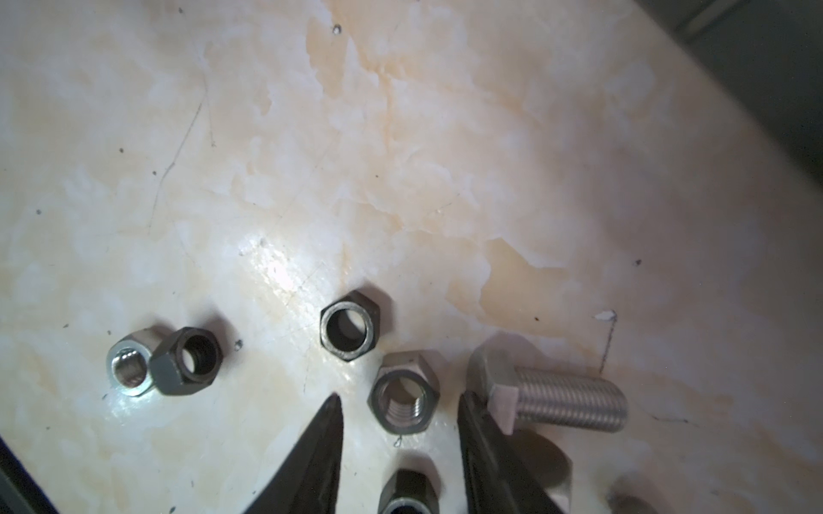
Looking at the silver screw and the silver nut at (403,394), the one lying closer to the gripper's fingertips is the silver nut.
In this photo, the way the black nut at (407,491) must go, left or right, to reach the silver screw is right.
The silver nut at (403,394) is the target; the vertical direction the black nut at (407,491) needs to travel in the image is up.
